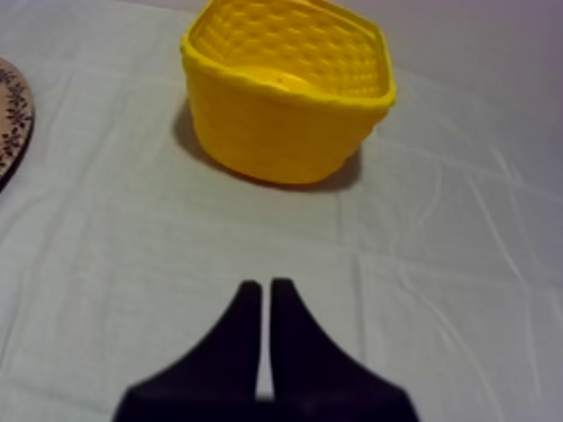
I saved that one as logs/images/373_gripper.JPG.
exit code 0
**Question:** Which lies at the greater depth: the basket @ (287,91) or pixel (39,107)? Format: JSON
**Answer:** {"value": "pixel (39,107)"}

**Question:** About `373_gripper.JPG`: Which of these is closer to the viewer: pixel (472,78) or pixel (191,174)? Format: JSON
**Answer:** {"value": "pixel (191,174)"}

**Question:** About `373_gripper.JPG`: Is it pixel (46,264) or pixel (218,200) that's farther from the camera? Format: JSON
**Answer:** {"value": "pixel (218,200)"}

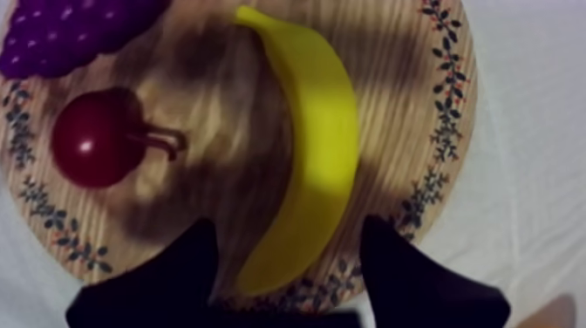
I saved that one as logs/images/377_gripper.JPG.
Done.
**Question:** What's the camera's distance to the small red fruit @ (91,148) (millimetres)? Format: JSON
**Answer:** {"value_mm": 127}

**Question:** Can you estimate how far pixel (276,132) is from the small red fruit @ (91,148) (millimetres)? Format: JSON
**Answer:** {"value_mm": 95}

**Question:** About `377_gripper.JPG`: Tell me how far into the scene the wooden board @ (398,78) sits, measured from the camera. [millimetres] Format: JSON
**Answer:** {"value_mm": 186}

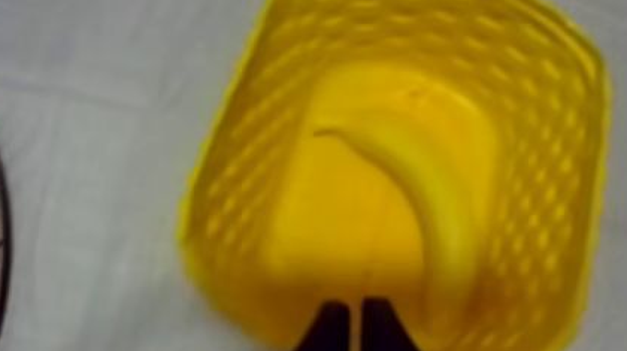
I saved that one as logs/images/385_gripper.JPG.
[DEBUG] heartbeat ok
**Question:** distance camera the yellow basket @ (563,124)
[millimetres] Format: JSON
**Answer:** {"value_mm": 299}

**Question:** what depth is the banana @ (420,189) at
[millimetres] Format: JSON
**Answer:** {"value_mm": 349}

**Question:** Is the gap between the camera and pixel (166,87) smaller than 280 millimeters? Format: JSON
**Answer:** {"value": false}

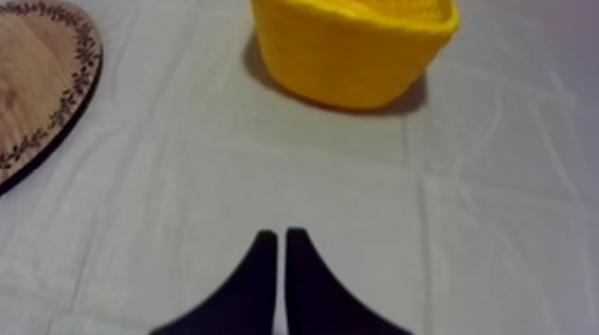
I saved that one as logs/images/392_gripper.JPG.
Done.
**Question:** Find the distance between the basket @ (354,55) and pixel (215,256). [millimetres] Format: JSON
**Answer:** {"value_mm": 176}

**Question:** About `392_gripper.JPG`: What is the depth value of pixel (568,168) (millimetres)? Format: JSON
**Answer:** {"value_mm": 371}

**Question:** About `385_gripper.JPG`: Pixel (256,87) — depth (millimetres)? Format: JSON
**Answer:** {"value_mm": 282}

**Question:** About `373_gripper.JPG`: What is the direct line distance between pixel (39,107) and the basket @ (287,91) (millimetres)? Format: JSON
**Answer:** {"value_mm": 251}

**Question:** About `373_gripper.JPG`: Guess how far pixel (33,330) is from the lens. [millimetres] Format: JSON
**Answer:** {"value_mm": 235}

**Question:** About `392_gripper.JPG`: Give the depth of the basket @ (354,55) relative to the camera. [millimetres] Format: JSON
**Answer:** {"value_mm": 301}

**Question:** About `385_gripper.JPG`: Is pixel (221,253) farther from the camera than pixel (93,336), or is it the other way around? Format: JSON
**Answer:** {"value": "pixel (93,336)"}

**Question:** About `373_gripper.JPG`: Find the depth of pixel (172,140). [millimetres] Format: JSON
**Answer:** {"value_mm": 383}

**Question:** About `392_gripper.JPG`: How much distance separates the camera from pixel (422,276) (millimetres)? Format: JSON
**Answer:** {"value_mm": 274}

